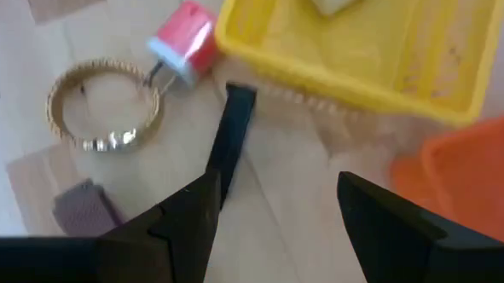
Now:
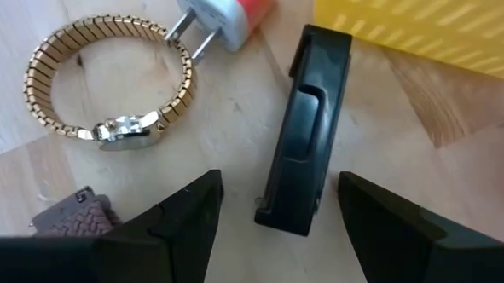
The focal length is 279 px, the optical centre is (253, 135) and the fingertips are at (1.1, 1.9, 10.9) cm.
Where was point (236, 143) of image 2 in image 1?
[191, 149]
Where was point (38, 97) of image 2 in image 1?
[55, 117]
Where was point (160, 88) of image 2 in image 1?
[140, 110]
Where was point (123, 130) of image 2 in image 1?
[112, 143]
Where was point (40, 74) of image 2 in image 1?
[56, 101]
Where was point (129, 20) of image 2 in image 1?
[117, 64]
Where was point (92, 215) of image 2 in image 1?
[92, 199]
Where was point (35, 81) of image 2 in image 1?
[53, 106]
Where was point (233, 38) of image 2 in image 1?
[188, 82]
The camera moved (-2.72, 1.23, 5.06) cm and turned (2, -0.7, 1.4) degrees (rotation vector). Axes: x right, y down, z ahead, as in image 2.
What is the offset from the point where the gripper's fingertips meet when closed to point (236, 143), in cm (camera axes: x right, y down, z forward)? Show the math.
Same point in image 1: (191, 149)
Lens distortion: small
With the camera's turn undone = (191, 149) rotated by (-2, 0.7, -1.4) degrees = (195, 160)
Disparity in x = 195 - 236 = -41 px
Pixels from centre = 195 - 253 = -58 px
Depth = (focal length * move right - pixels from centre * move ahead) / disparity = (279 * (-2.72) - (-58) * 5.06) / (-41) = (-758.88 - (-293.48)) / (-41) = -465.4 / (-41) = 11.4 cm
Right of the camera = (x - centre x) * depth / focal length = (236 - 253) * 11.4 / 279 = -0.7 cm
Down from the camera = (y - centre y) * depth / focal length = (143 - 135) * 11.4 / 279 = 0.3 cm
Offset = (right, down, depth) - fingertips = (-0.7, 0.3, 11.4) - (1.1, 1.9, 10.9) = (-1.8, -1.6, 0.5) cm
Between the fingers? maybe
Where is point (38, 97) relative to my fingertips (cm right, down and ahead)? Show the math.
Same point in image 1: (55, 117)
Lens distortion: small
With the camera's turn undone = (55, 117) rotated by (-2, 0.7, -1.4) degrees = (60, 132)
Disparity in y = 132 - 97 = 35 px
Pixels from centre = 132 - 135 = -3 px
Depth = (focal length * move down - pixels from centre * move ahead) / disparity = (279 * 1.23 - (-3) * 5.06) / 35 = (343.17 - (-15.18)) / 35 = 358.35 / 35 = 10.2 cm
Right of the camera = (x - centre x) * depth / focal length = (38 - 253) * 10.2 / 279 = -7.9 cm
Down from the camera = (y - centre y) * depth / focal length = (97 - 135) * 10.2 / 279 = -1.4 cm
Offset = (right, down, depth) - fingertips = (-7.9, -1.4, 10.2) - (1.1, 1.9, 10.9) = (-9.0, -3.3, -0.7) cm
Between the fingers? no
